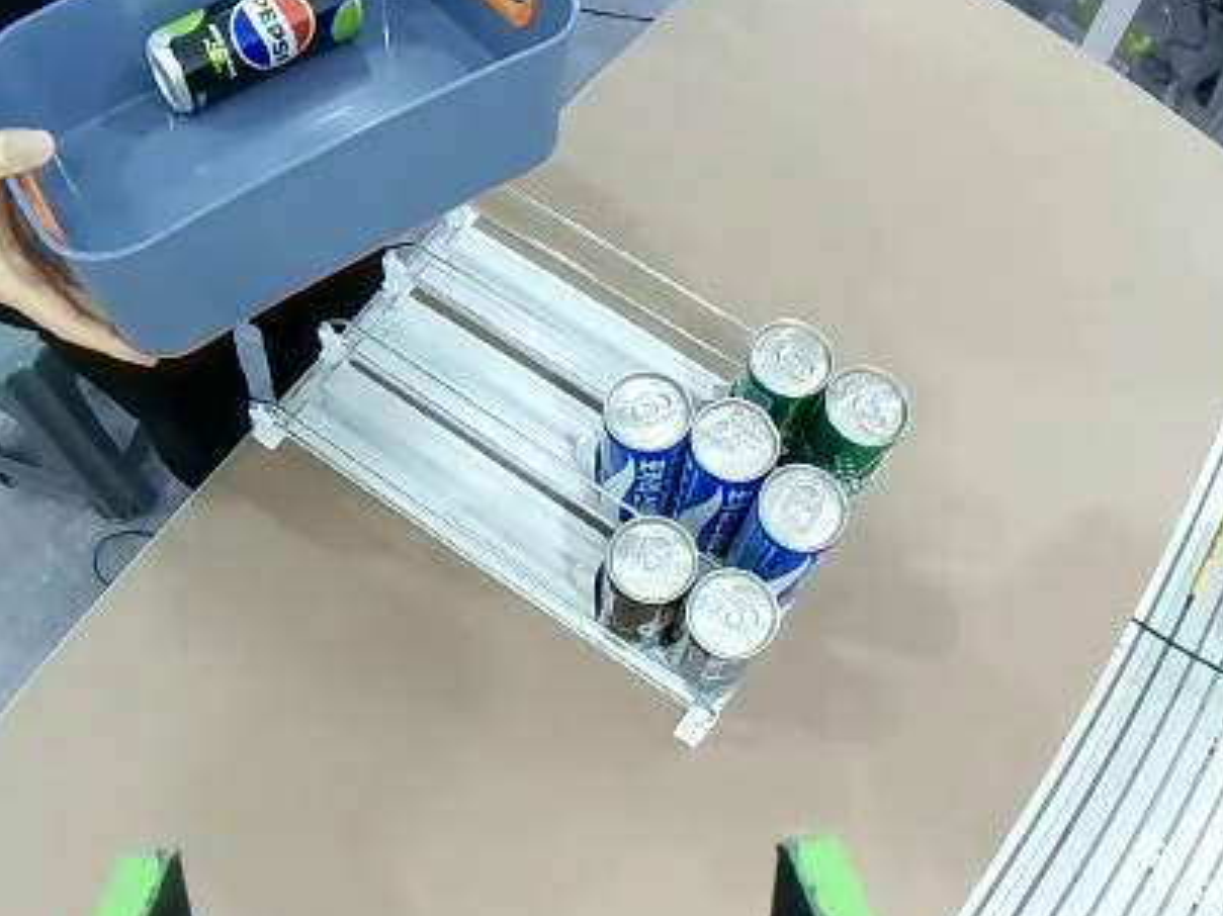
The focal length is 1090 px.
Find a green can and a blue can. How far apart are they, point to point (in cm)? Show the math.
Green can: pixel (854, 429), depth: about 60.3 cm
Blue can: pixel (732, 435), depth: about 60.5 cm
Difference in the image plane: about 7.3 cm
Depth difference = 60.5 - 60.3 = 0.2 cm
Distance = sqrt(difference in the image plane^2 + depth difference^2) = sqrt(7.3^2 + 0.2^2) = 7.3 cm
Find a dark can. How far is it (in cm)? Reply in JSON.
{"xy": [241, 40], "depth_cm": 54.2}
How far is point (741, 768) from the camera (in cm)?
68.2
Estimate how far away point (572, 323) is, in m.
0.788
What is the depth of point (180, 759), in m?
0.702
